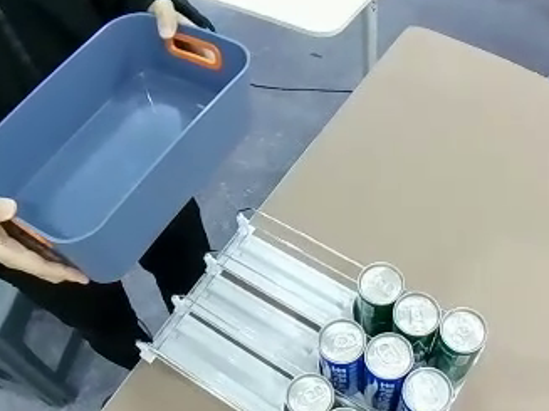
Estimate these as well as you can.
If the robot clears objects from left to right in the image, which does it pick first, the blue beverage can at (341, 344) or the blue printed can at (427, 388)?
the blue beverage can
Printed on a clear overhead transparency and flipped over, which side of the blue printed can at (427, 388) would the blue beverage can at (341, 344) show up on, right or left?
right
